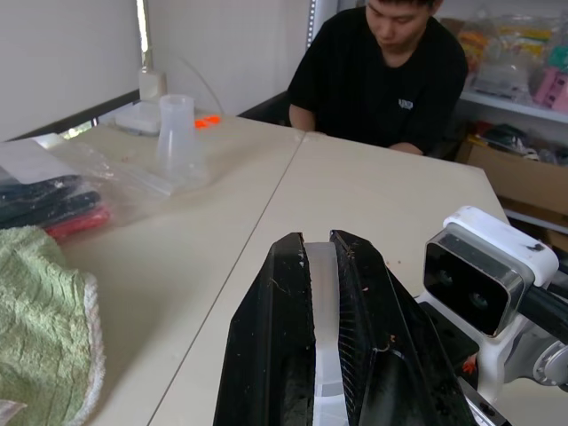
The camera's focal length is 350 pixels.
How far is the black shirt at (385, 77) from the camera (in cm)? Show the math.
Actual size ≈ 44.5 cm
Opposite edges: (302, 60), (460, 93)
Size in pixels = √((460 − 302)² + (93 − 60)²) = 161 px
Distance from the camera = focal length × actual size / size in pixels = 350 × 44.5 / 161 = 96.7 cm
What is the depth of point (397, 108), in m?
0.980
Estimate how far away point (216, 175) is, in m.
0.585
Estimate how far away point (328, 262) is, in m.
0.089
